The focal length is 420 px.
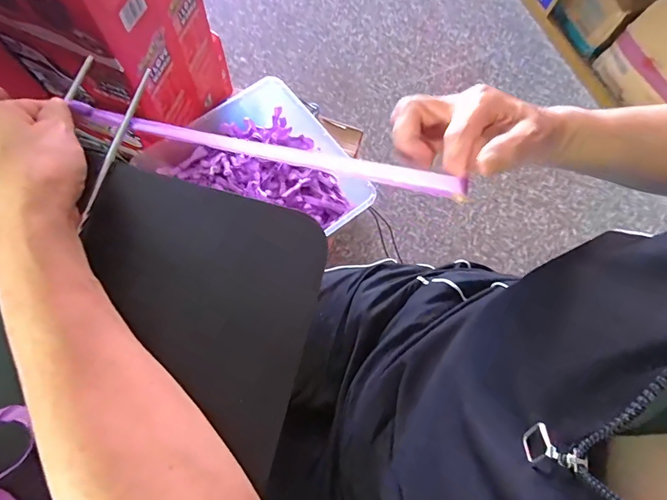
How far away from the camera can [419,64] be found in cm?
129.6

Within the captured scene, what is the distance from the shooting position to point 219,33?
1305 mm

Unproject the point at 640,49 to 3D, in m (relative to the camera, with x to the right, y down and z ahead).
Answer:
(0.859, -0.562, 1.167)

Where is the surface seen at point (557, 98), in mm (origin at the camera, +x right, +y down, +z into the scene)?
(696, -470, 1296)

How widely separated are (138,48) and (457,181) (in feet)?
1.613

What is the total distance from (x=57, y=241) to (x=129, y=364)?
0.077 m

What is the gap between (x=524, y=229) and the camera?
1.153 m

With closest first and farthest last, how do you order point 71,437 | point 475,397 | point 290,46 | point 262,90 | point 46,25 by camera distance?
point 71,437
point 475,397
point 46,25
point 262,90
point 290,46

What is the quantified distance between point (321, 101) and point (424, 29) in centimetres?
43.5

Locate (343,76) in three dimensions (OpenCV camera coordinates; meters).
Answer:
(0.031, -0.516, 1.241)

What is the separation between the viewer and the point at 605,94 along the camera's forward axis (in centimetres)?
128.7

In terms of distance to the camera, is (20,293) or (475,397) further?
(475,397)

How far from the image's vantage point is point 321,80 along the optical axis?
1245 mm

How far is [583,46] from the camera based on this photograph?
4.545ft

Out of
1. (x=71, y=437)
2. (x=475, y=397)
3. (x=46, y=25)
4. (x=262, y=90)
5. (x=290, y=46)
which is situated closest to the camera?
(x=71, y=437)

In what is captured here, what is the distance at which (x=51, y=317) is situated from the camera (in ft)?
0.674

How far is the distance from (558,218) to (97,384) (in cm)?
122.3

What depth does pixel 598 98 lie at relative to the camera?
1.287 meters

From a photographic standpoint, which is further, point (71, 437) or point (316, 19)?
point (316, 19)

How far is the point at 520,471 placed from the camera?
209 millimetres

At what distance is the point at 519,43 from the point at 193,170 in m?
1.186

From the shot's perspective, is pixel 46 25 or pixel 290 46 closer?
pixel 46 25

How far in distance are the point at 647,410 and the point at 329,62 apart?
127.6 centimetres
